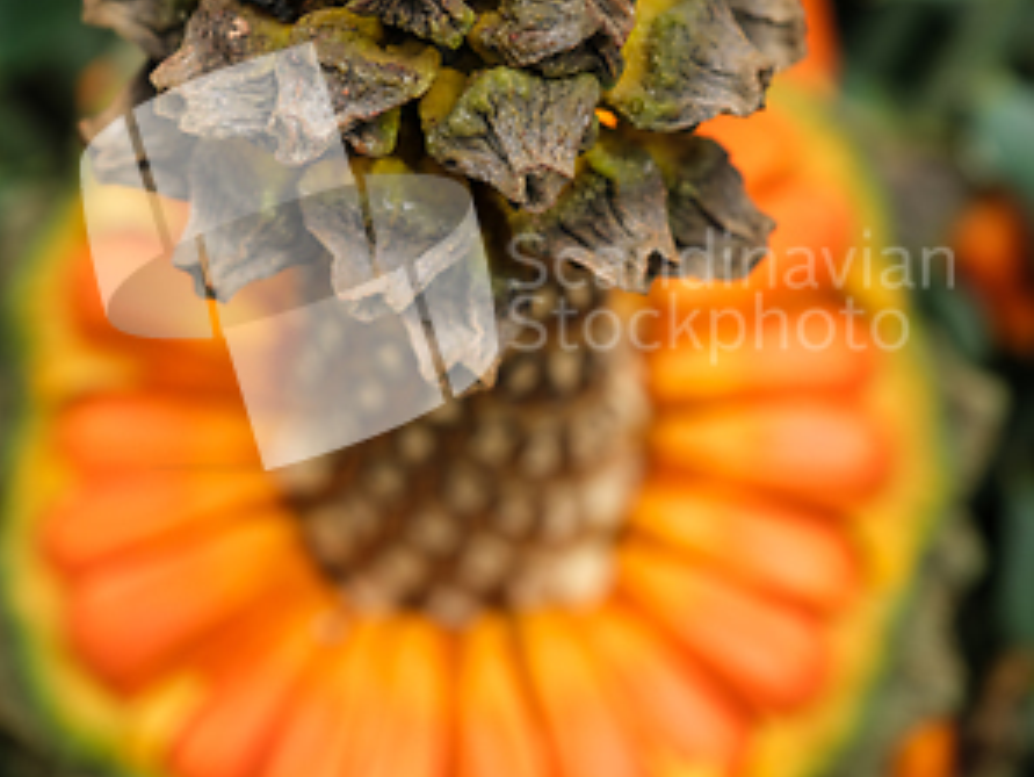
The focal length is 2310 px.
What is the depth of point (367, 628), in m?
0.494
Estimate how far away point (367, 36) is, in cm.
34.2
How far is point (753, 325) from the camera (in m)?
0.508
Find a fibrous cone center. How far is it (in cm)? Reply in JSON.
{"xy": [492, 479], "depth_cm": 44.9}
